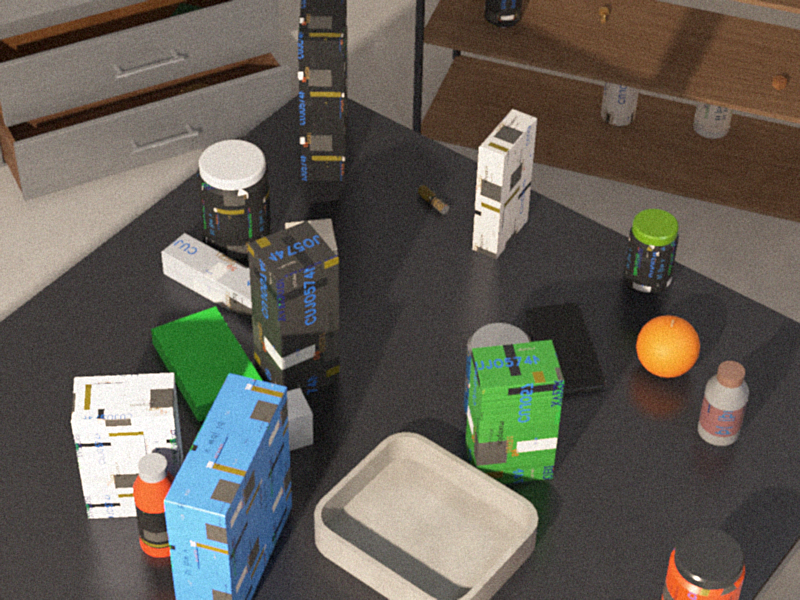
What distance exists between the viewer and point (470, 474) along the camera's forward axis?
1.94 m

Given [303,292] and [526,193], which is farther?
[526,193]

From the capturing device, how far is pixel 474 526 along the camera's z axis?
1.93m

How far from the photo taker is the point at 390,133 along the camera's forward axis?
2.41 m

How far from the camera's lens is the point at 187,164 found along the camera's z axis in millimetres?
3321

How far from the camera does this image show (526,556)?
1899 millimetres

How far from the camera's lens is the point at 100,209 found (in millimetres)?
3228

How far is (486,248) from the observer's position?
223.3cm

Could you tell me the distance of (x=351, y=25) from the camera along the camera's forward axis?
143.39 inches

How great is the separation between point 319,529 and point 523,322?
427 millimetres

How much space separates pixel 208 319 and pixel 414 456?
0.32 meters

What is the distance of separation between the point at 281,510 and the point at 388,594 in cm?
15.1

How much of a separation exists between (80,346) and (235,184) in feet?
0.89

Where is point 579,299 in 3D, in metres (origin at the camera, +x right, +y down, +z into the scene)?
(0.224, -0.001, 2.188)

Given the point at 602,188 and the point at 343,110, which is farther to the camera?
the point at 602,188

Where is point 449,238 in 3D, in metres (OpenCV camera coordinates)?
(0.064, -0.079, 2.263)

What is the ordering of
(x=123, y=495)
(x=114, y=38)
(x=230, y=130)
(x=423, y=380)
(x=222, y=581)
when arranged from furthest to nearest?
(x=230, y=130)
(x=114, y=38)
(x=423, y=380)
(x=123, y=495)
(x=222, y=581)

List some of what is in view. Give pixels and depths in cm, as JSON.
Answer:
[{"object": "box", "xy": [504, 183], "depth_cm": 215.3}, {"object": "jar", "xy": [651, 251], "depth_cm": 214.0}]
